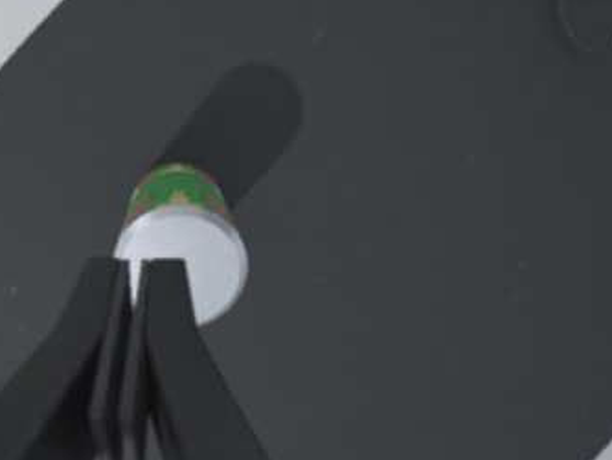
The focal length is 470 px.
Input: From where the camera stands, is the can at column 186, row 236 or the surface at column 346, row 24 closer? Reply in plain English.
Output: The closer one is the can at column 186, row 236.
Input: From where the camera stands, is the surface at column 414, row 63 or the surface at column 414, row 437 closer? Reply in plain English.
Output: The closer one is the surface at column 414, row 63.
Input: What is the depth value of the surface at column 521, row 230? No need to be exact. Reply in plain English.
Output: Looks like 43 centimeters.
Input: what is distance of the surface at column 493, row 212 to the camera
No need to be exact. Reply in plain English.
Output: The depth is 41 centimeters.
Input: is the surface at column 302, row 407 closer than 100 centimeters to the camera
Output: Yes
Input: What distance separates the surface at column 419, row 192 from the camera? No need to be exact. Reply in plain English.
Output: Approximately 38 centimeters.
